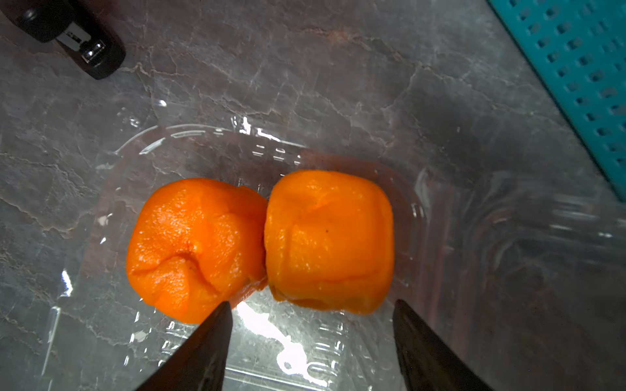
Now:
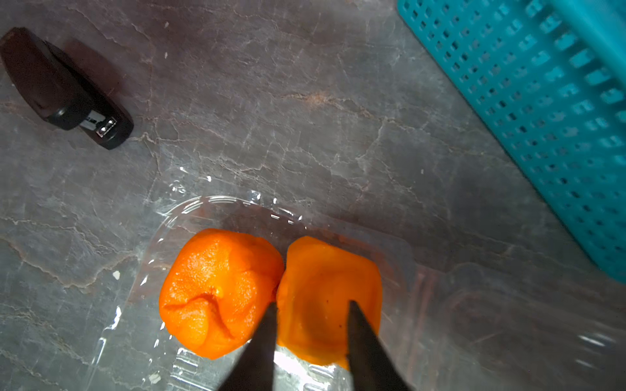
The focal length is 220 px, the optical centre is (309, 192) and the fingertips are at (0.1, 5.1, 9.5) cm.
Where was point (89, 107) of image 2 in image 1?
[69, 17]
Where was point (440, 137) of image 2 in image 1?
[483, 90]
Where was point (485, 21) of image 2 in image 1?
out of view
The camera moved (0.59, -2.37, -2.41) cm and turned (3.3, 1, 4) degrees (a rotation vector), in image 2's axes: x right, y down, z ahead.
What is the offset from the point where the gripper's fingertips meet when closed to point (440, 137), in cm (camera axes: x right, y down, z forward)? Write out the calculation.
In image 1: (483, 90)
Lens distortion: small
With the camera's turn undone = (483, 90) rotated by (-3.3, -1, -4) degrees = (466, 95)
Parallax in y = 95 − 137 = -42 px
Pixels from centre = 95 − 192 = -97 px
Depth = (focal length × move down − pixels from centre × move ahead) ÷ parallax = (220 × (-2.37) − (-97) × (-2.41)) ÷ (-42) = (-521.4 − 233.77) ÷ (-42) = -755.17 ÷ (-42) = 18.0 cm
Right of the camera ≈ 10.8 cm
Down from the camera ≈ -4.2 cm
From the fingertips = (right, down, depth) − fingertips = (10.8, -4.2, 18.0) − (0.1, 5.1, 9.5) = (10.7, -9.3, 8.5) cm
Between the fingers? no
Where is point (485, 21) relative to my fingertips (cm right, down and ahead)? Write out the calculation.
In image 1: out of view, so can't triangulate
Depth by eye ≈ 13.2 cm
Right of the camera ≈ 10.7 cm
Down from the camera ≈ -9.6 cm
From the fingertips = (right, down, depth) − fingertips = (10.7, -9.6, 13.2) − (0.1, 5.1, 9.5) = (10.6, -14.7, 3.7) cm
Between the fingers? no
